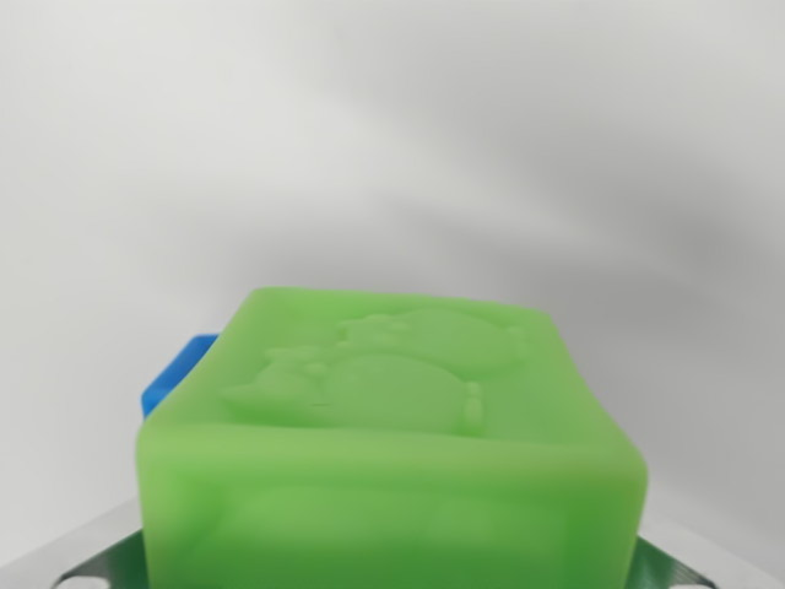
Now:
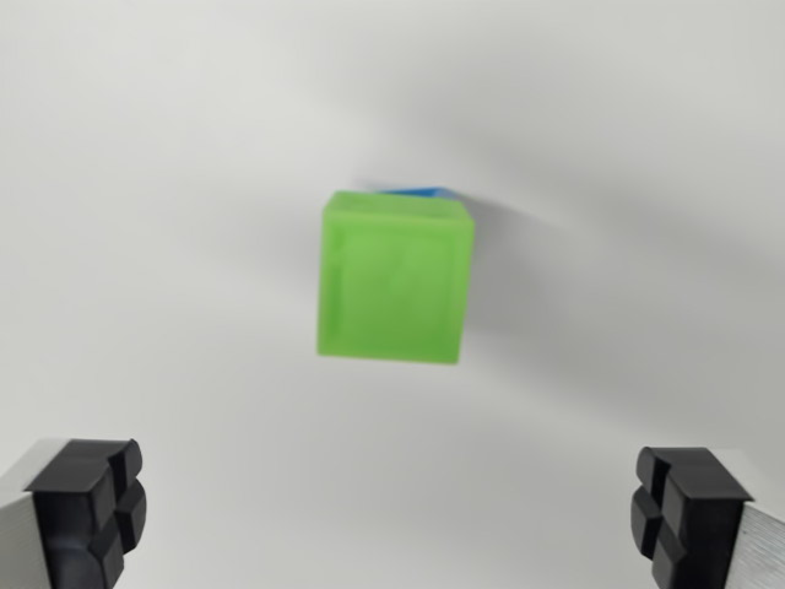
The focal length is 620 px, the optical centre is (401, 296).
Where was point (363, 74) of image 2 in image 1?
[223, 195]
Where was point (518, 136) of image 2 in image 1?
[423, 283]
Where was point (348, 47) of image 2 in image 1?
[203, 161]
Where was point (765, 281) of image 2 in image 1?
[730, 471]
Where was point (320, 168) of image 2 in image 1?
[167, 307]
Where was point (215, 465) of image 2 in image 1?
out of view
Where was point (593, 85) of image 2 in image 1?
[520, 227]
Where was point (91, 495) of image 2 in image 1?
on the gripper
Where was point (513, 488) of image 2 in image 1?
out of view
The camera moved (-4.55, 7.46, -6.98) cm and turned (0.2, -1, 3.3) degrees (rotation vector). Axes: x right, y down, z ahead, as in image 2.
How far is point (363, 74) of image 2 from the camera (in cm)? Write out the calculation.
Match in image 1: (223, 195)
Lens distortion: small
Without the rotation = (223, 195) rotated by (-0.2, 1, -3.3) degrees = (229, 208)
Disparity in x = 229 − 363 = -134 px
Pixels from centre = 229 − 401 = -172 px
Depth = (focal length × move right − pixels from centre × move ahead) / disparity = (620 × (-4.55) − (-172) × (-6.98)) / (-134) = (-2821 − 1200.56) / (-134) = -4021.56 / (-134) = 30.0 cm
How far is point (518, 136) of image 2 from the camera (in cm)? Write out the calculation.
Match in image 1: (423, 283)
Lens distortion: small
Without the rotation = (423, 283) rotated by (-0.2, 1, -3.3) degrees = (433, 284)
Disparity in y = 284 − 136 = 148 px
Pixels from centre = 284 − 296 = -12 px
Depth = (focal length × move down − pixels from centre × move ahead) / disparity = (620 × 7.46 − (-12) × (-6.98)) / 148 = (4625.2 − 83.76) / 148 = 4541.44 / 148 = 30.7 cm
